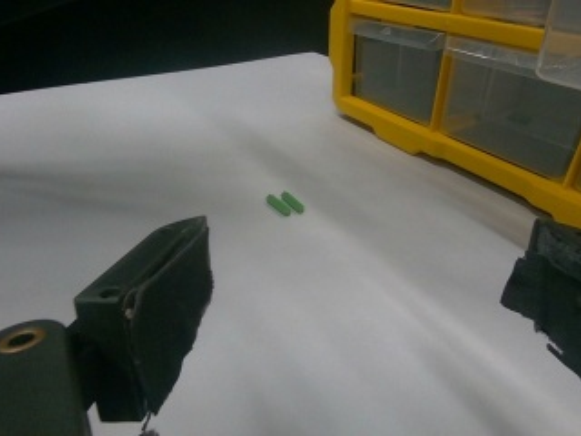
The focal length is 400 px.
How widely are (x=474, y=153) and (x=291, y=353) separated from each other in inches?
8.77

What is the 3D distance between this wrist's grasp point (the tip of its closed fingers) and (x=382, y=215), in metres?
0.18

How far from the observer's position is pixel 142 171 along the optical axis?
1.164 feet

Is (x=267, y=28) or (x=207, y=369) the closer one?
(x=207, y=369)

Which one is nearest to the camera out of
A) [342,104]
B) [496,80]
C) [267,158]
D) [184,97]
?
[496,80]

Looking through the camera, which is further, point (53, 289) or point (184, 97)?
point (184, 97)

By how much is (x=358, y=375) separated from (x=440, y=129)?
9.49 inches

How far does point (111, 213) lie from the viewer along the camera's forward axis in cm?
30.2

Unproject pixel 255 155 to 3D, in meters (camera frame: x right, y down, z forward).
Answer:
(-0.032, -0.058, 0.370)

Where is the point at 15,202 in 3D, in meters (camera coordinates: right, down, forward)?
(-0.211, -0.012, 0.323)

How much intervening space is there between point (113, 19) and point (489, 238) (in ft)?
1.81

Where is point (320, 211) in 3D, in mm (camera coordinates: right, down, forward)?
(23, -5, 291)

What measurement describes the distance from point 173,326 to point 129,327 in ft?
0.05

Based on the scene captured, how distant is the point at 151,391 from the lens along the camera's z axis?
0.230ft

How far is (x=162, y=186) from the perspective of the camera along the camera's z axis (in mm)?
331

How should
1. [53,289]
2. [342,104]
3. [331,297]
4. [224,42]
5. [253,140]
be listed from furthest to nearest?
1. [224,42]
2. [342,104]
3. [253,140]
4. [53,289]
5. [331,297]

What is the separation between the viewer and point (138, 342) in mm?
66

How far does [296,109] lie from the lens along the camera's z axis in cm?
46.5

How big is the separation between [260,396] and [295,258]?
0.304 ft

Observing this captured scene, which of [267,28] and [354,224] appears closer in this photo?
[354,224]

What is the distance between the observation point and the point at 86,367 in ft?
0.21

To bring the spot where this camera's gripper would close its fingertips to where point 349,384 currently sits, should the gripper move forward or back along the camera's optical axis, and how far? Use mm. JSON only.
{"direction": "forward", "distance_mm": 64}

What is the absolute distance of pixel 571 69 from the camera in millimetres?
149

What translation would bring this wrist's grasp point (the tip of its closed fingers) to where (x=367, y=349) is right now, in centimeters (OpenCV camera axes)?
(1.9, 5.8, 7.9)

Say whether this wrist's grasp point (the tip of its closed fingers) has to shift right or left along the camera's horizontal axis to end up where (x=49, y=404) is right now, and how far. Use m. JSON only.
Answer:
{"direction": "left", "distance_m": 0.048}

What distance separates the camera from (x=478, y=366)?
0.582 feet

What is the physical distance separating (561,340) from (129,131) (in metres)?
0.43
